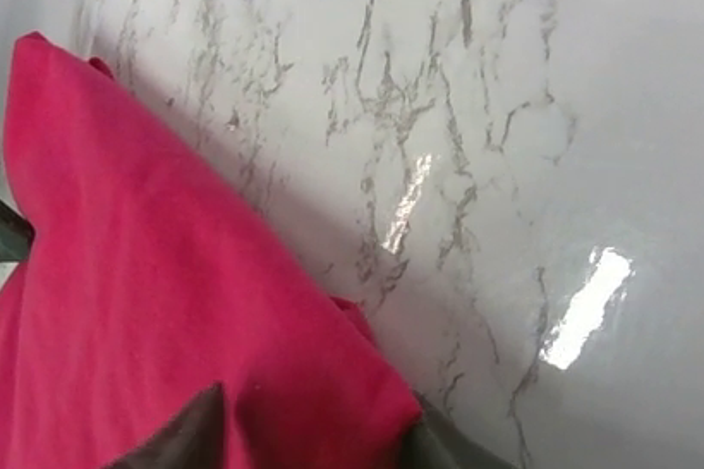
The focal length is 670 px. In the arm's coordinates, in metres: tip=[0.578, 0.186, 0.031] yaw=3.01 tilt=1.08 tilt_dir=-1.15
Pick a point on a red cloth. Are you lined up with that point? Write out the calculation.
Red cloth: at (157, 292)
Where the gripper would land if lowered straight down: (307, 406)
Offset right in the picture ~ -0.056 m
Offset up in the picture ~ 0.026 m
Picture right, in the arm's axes = (cos(yaw), sin(yaw)) = (cos(3.01), sin(3.01)) = (-0.991, 0.131)
Picture up, in the arm's axes = (-sin(yaw), cos(yaw)) = (-0.131, -0.991)
Move = offset right * picture right + offset up * picture up = -0.056 * (-0.991, 0.131) + 0.026 * (-0.131, -0.991) = (0.052, -0.033) m
Target = tip + move = (0.578, 0.186) + (0.052, -0.033) = (0.630, 0.153) m
Distance to move = sqrt(0.052**2 + (-0.033)**2) = 0.062 m
Lined up (within 0.02 m)? 0.062 >= 0.02, so no
